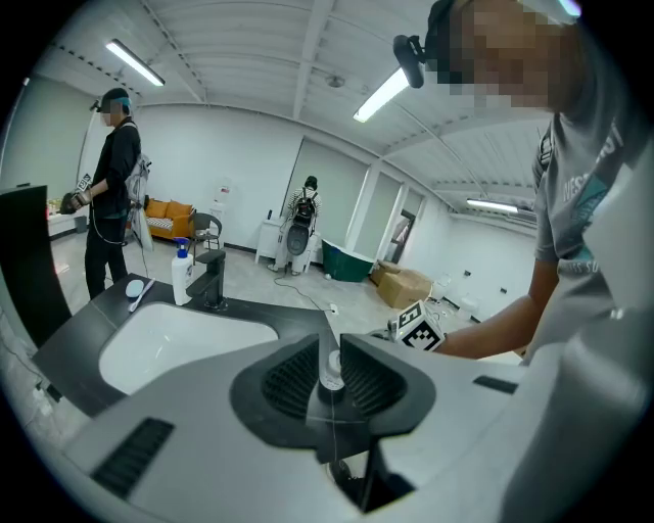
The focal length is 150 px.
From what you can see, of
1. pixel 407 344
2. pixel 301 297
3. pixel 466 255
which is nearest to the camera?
pixel 407 344

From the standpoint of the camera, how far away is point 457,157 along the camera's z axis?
159.1 centimetres

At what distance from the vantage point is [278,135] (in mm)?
2296

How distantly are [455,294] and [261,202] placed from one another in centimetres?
532.0

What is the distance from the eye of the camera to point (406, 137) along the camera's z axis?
2.01 m

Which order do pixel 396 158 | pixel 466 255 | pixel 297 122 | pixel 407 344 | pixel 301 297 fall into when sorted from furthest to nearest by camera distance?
1. pixel 466 255
2. pixel 396 158
3. pixel 297 122
4. pixel 301 297
5. pixel 407 344

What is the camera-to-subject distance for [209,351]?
31.3 centimetres

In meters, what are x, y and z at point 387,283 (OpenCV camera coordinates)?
(1.090, 0.397, 2.663)

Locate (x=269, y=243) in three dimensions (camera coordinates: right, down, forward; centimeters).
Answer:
(-96.1, -29.7, 246.5)

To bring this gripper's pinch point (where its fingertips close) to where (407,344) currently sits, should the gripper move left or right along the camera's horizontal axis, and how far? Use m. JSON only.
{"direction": "right", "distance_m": 0.129}

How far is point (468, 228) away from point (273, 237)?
5067mm

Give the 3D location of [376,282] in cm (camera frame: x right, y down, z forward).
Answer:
(109.4, 46.6, 332.3)

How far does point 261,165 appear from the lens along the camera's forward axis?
7.924 feet

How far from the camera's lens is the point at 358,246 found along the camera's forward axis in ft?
11.78

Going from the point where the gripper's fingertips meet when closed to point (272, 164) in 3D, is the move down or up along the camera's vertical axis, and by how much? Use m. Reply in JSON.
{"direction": "up", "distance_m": 1.819}

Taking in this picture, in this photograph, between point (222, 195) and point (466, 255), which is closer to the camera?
point (222, 195)

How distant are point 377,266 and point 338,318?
1950 mm

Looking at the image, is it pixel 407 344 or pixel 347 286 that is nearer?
pixel 407 344

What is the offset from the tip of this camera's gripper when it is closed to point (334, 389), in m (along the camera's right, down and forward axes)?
(0.009, 0.247, 0.191)

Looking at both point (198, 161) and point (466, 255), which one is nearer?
point (198, 161)

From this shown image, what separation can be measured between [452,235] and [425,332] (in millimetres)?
5274

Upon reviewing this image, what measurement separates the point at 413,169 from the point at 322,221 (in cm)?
241.6

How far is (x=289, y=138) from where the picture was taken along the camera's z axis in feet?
7.80

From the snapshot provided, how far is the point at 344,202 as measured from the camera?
3160mm

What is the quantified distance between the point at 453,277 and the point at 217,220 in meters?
5.72

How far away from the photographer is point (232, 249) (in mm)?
2699

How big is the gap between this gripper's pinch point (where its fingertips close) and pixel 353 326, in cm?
178.3
